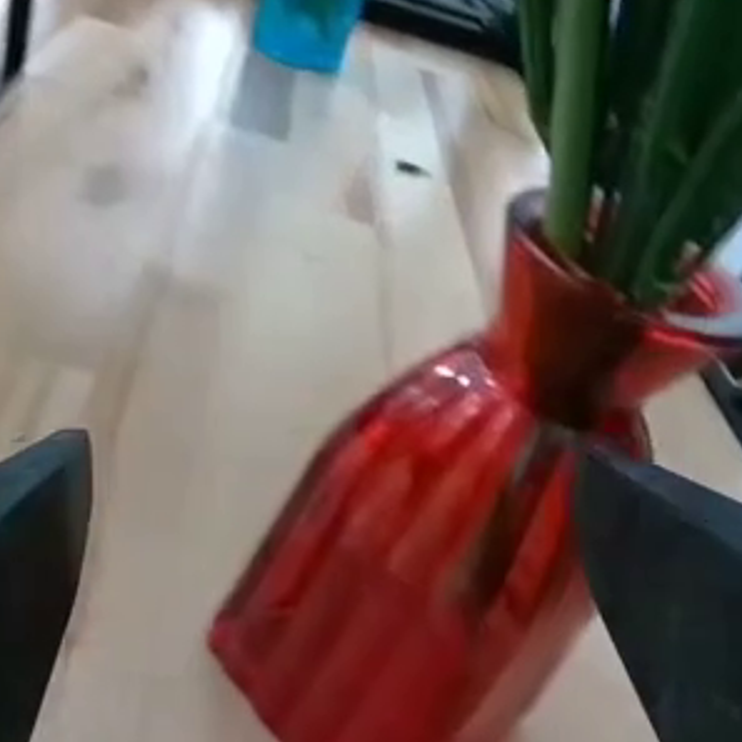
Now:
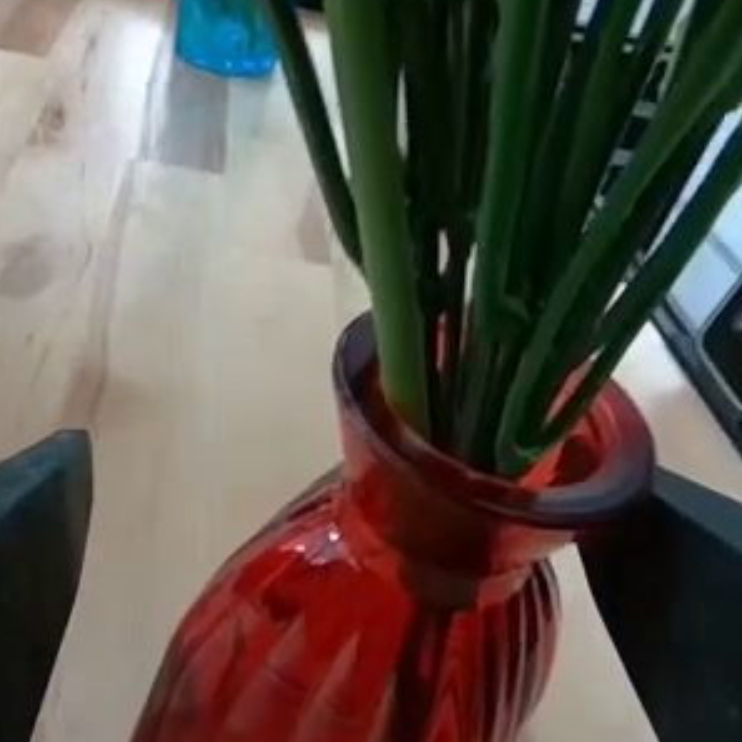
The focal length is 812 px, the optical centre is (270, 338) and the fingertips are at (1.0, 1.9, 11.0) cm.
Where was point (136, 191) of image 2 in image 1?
[208, 143]
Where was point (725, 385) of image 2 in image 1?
[725, 367]
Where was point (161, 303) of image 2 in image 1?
[224, 229]
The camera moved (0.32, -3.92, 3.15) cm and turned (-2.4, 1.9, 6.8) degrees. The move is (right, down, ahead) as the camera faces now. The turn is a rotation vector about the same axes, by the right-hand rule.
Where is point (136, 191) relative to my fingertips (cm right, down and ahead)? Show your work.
Same point in image 1: (208, 143)
Lens distortion: small
Corrected for the turn = (208, 143) rotated by (2.4, -1.9, -6.8) degrees = (155, 116)
Disparity in y = 116 - 191 = -75 px
Pixels from centre = 116 - 338 = -222 px
Depth = (focal length * move down - pixels from centre * move ahead) / disparity = (812 * (-3.92) - (-222) * 3.15) / (-75) = (-3183.04 - (-699.3)) / (-75) = -2483.74 / (-75) = 33.1 cm
Right of the camera = (x - centre x) * depth / focal length = (136 - 270) * 33.1 / 812 = -5.5 cm
Down from the camera = (y - centre y) * depth / focal length = (191 - 338) * 33.1 / 812 = -6.0 cm
From the fingertips = (right, down, depth) - fingertips = (-5.5, -6.0, 33.1) - (1.0, 1.9, 11.0) = (-6.5, -7.9, 22.1) cm
Between the fingers? no
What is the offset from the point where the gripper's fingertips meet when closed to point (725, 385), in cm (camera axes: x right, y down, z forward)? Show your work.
Same point in image 1: (725, 367)
Lens distortion: small
Corrected for the turn = (725, 367) rotated by (2.4, -1.9, -6.8) degrees = (689, 281)
Disparity in y = 281 - 385 = -104 px
Pixels from centre = 281 - 338 = -57 px
Depth = (focal length * move down - pixels from centre * move ahead) / disparity = (812 * (-3.92) - (-57) * 3.15) / (-104) = (-3183.04 - (-179.55)) / (-104) = -3003.49 / (-104) = 28.9 cm
Right of the camera ~ 16.4 cm
Down from the camera ~ 1.7 cm
From the fingertips = (right, down, depth) - fingertips = (16.4, 1.7, 28.9) - (1.0, 1.9, 11.0) = (15.4, -0.2, 17.9) cm
Between the fingers? no
